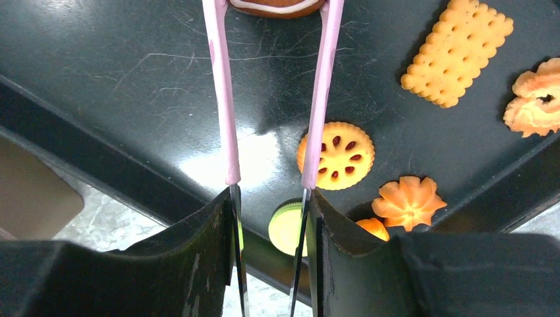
How far apart are the spot at 173,160 and the spot at 261,193 in real space, point to point? Round it.
About 6 centimeters, straight-line.
Guess how far the spot at 522,216 is from the lens. Round it.
Close to 16 centimeters.
Need depth of the spot at 364,180 from the camera. Round it.
Estimated at 19 centimeters.
Report the depth value at the spot at 218,238. Round it.
The spot at 218,238 sits about 10 centimeters away.
How far does the camera sit from the spot at 173,160? Round it.
Approximately 19 centimeters.
what depth is the spot at 430,110 at
Round it.
16 centimeters.
distance camera the spot at 483,107
Round it.
Close to 16 centimeters.
